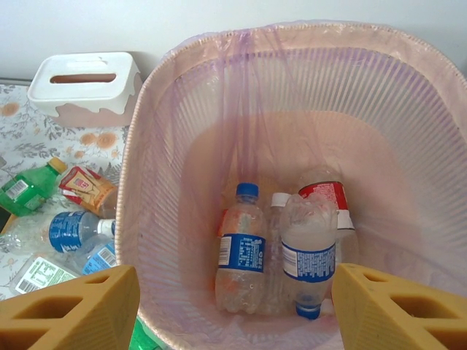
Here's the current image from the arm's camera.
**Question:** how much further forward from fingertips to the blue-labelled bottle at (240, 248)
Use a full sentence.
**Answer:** The forward offset of the blue-labelled bottle at (240, 248) from the gripper's fingertips along the approach axis is 199 mm.

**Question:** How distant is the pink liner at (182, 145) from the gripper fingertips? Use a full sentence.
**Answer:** The pink liner at (182, 145) lies roughly 202 mm from the fingertips.

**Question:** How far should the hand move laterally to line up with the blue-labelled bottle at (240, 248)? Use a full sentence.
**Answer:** With respect to the gripper tips, the lateral displacement of the blue-labelled bottle at (240, 248) is 7 mm right.

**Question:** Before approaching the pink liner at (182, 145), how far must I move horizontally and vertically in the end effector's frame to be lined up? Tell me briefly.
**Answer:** Shift 51 mm left and 26 mm down.

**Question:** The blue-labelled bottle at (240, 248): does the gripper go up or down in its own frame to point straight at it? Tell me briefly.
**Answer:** Go down.

